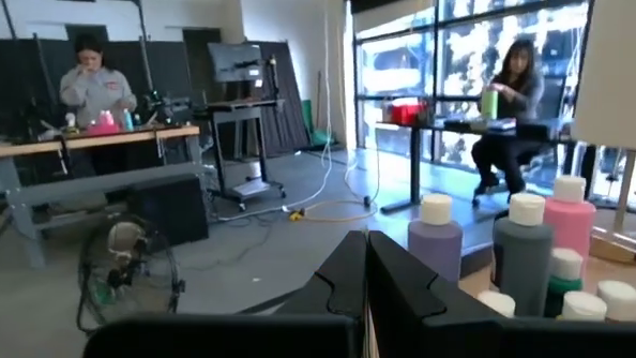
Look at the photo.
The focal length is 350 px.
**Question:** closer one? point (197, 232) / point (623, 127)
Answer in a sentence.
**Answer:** The closer one is point (623, 127).

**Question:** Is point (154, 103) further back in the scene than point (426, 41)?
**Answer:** no

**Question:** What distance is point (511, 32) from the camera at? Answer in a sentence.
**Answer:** I'd say 3.30 m.

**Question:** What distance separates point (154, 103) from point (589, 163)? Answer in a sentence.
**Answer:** They're about 3.16 m apart.

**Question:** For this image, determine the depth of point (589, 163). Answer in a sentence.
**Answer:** I'd say 2.14 m.

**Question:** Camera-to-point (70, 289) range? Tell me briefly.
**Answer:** Depth: 2.07 m.

